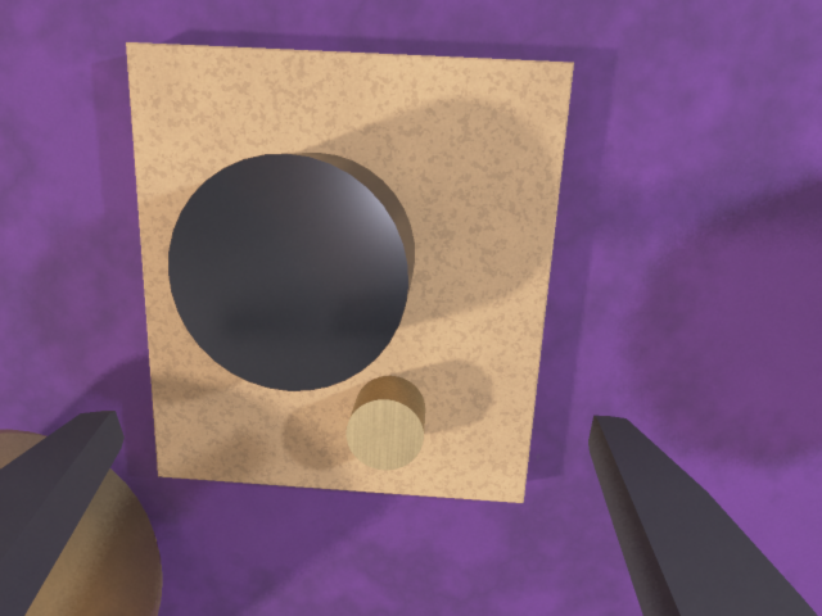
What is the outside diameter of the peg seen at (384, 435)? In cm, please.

Approximately 1.9 centimetres.

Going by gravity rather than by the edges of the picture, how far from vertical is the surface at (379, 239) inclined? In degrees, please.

Approximately 90°.

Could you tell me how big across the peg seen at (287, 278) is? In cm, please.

Approximately 4.9 centimetres.

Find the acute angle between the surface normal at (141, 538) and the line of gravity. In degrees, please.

Approximately 90°.

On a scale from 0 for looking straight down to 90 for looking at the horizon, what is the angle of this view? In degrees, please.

Approximately 16°.

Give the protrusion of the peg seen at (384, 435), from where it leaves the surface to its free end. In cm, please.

Approximately 1.5 centimetres.

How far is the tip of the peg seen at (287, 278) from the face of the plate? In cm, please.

Approximately 3.0 centimetres.

